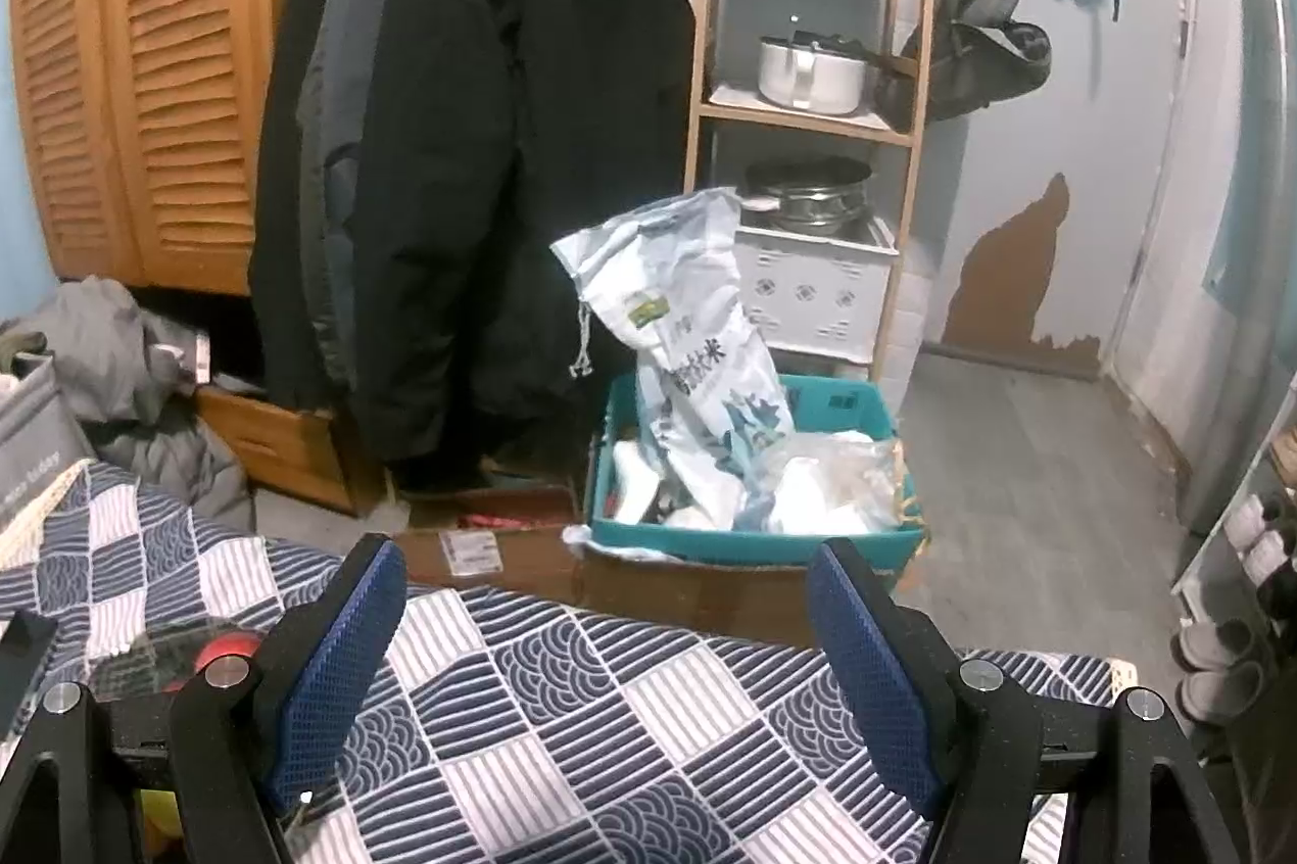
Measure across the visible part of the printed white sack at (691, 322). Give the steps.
Real span ~ 28.4 cm
Opposite edges: (638, 210), (754, 456)
Span in the image = sqrt((754 - 638)**2 + (456 - 210)**2) = 272 px
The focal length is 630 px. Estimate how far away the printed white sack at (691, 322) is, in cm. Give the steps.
Depth = focal length * real span / span in the image = 630 * 28.4 / 272 = 65.8 cm
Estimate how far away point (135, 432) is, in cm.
83.1
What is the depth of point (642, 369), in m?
0.638
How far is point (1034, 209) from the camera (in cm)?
133.3
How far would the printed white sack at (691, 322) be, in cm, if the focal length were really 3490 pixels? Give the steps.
Depth = focal length * real span / span in the image = 3490 * 28.4 / 272 = 364.4 cm
